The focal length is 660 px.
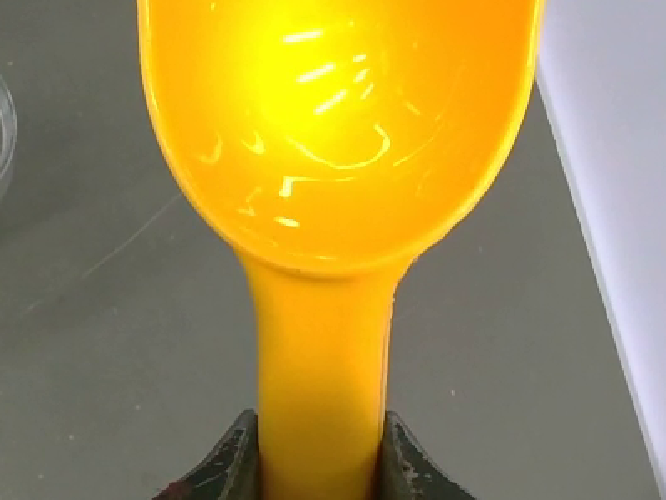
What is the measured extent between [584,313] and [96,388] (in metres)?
0.462

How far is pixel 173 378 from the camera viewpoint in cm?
37.4

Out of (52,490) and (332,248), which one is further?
(52,490)

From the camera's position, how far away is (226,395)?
39.2cm

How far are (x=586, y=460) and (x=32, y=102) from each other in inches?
21.88

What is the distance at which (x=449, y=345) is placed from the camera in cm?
50.9

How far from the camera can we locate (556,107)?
0.623 metres

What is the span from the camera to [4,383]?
0.321 meters

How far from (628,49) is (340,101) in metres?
0.557

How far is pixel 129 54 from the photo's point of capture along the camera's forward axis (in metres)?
0.377

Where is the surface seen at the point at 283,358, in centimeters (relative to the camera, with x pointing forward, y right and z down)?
(10.6, -0.8, 1.8)

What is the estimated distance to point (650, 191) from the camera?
60.7cm

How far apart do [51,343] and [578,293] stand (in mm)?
473

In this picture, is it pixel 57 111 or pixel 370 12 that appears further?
pixel 57 111

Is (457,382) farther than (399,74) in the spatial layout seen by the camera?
Yes

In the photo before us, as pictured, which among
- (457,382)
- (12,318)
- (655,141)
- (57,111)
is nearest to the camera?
(12,318)

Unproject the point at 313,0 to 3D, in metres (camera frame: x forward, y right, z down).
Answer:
(0.098, -0.003, -0.036)

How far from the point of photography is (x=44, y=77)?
34.8cm

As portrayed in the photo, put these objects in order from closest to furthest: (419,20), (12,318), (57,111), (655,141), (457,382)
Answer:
(419,20)
(12,318)
(57,111)
(457,382)
(655,141)

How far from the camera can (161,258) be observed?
37.6cm

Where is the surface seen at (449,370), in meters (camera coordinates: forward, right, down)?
(0.507, 0.091, 0.095)

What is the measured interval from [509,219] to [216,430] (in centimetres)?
31.4

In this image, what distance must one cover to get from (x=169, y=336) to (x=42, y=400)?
76mm
